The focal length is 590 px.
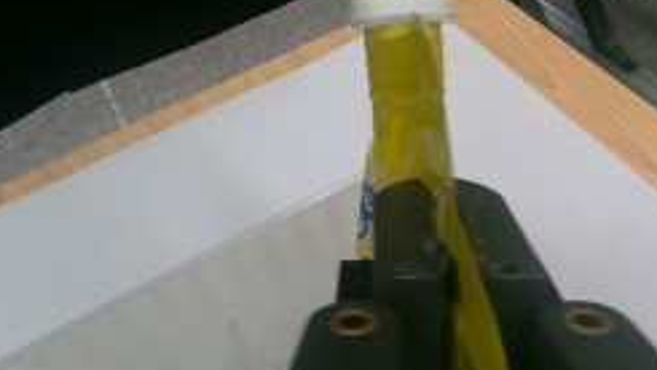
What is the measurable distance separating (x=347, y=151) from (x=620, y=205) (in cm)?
16.0

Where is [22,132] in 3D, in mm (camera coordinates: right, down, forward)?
(-690, -119, 1392)

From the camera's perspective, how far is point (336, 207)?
226 millimetres

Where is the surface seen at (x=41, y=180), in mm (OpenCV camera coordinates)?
(-186, -3, 398)

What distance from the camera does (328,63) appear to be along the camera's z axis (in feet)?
1.352

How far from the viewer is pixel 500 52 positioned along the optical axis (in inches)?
16.31

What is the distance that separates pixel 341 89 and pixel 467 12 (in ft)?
0.440

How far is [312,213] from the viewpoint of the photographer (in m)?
0.222

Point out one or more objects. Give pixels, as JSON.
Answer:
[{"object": "pouch", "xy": [406, 103]}]

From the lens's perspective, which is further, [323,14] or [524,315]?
[323,14]

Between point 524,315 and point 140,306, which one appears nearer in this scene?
point 524,315

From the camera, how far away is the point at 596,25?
48.70 inches

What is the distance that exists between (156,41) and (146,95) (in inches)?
7.68

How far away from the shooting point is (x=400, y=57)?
96mm

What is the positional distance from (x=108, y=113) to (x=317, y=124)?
3.713 feet

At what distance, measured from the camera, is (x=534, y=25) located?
0.431 m

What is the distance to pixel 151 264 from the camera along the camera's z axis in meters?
0.331
